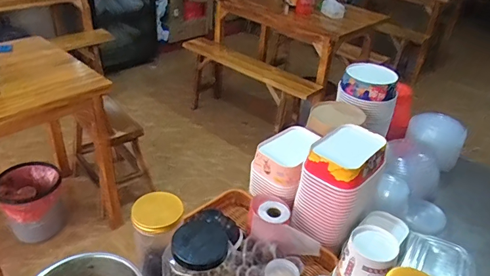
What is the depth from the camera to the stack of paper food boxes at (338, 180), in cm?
80.4
